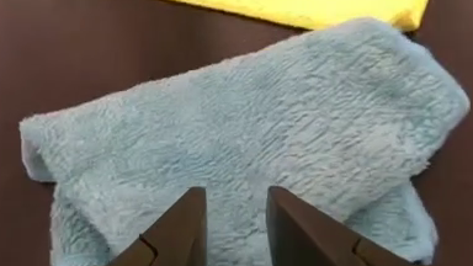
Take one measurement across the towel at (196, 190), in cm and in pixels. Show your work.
Real span ≈ 15.6 cm
Edge pixels: (51, 229), (459, 121)
Span in pixels = √((459 - 51)² + (229 - 121)²) = 422 px
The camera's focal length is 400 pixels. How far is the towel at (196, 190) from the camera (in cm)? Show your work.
Depth = focal length × real span / span in pixels = 400 × 15.6 / 422 = 14.8 cm
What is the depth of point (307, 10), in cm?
21.8
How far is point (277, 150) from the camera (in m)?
0.149
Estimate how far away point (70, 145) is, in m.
0.162
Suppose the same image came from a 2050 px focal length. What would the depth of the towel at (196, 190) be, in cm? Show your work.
Depth = focal length × real span / span in pixels = 2050 × 15.6 / 422 = 75.8 cm
